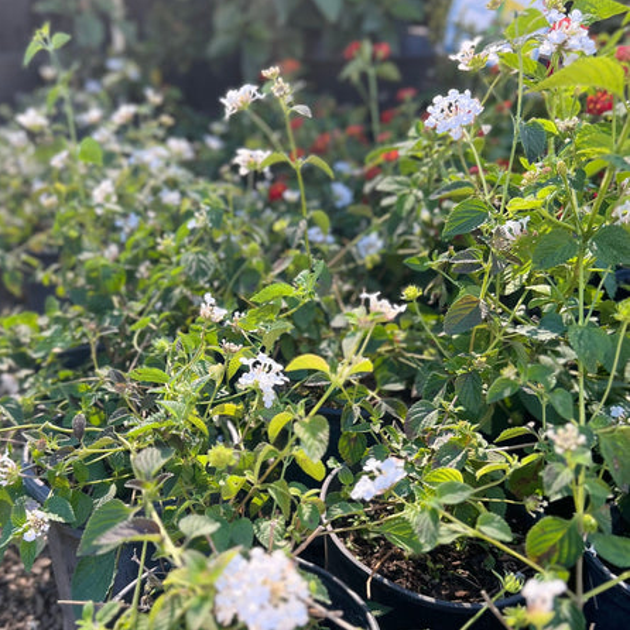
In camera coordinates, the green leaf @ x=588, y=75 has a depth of 81.7 cm.
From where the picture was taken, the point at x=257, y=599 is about 77.4 cm away.
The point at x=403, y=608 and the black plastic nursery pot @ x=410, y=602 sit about 1.5 cm from each other.
